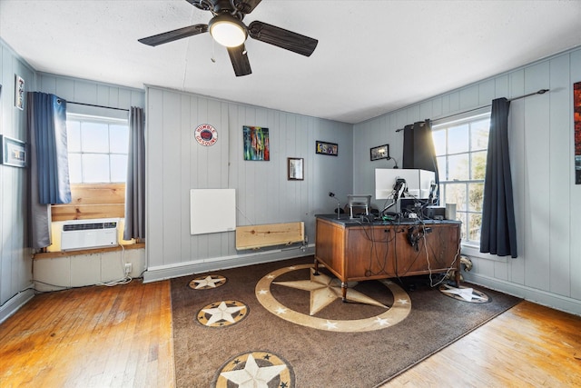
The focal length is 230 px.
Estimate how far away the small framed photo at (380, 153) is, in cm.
406.2
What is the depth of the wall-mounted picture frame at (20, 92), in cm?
229.6
